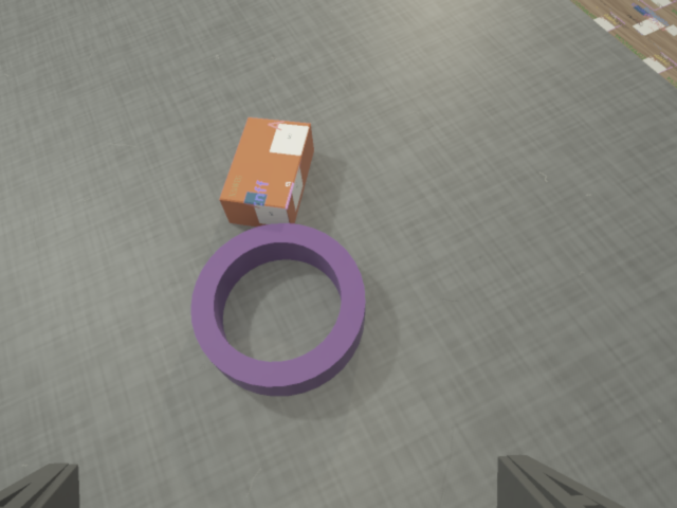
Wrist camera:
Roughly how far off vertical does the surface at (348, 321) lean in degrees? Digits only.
90
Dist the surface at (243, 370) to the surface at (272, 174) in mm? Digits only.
129
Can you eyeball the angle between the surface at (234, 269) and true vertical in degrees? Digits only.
1
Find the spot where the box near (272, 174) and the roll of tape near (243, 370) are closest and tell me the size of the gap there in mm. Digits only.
7
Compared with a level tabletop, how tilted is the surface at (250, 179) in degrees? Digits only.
0
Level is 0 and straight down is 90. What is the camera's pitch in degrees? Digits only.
62
